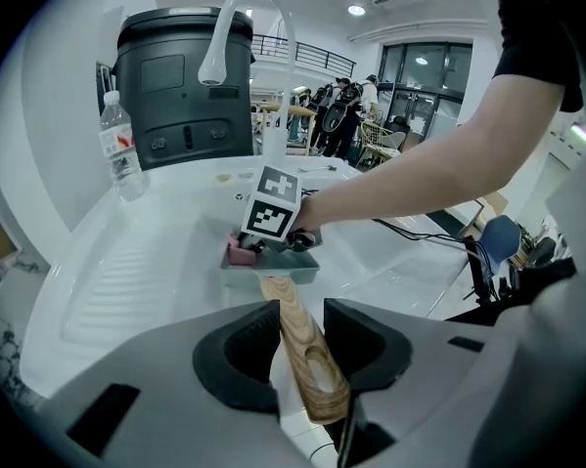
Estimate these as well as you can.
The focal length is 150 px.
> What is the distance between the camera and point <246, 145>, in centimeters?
Roughly 58.3 centimeters.
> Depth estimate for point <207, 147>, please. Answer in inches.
19.6 inches.
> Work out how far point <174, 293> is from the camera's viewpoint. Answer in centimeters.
The depth is 15.0 centimeters.
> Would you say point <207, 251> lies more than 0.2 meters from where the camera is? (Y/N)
Y
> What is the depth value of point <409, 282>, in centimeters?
Somewhere near 21.7 centimeters.
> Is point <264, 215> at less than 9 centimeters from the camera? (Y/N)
N
